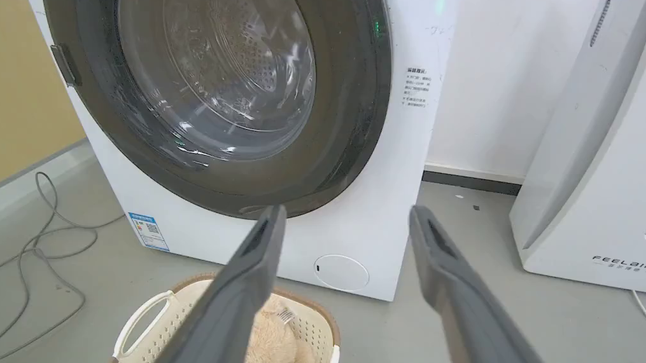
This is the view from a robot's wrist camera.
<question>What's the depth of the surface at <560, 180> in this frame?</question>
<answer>Approx. 59.8 cm.</answer>
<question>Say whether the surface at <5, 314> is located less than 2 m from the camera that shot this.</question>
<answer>Yes.</answer>
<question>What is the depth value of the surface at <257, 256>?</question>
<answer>Approx. 8.9 cm.</answer>
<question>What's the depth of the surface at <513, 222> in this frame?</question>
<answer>Approx. 81.2 cm.</answer>
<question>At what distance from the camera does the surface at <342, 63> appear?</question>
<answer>Approx. 36.8 cm.</answer>
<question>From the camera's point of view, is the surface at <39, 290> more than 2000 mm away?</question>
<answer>No.</answer>
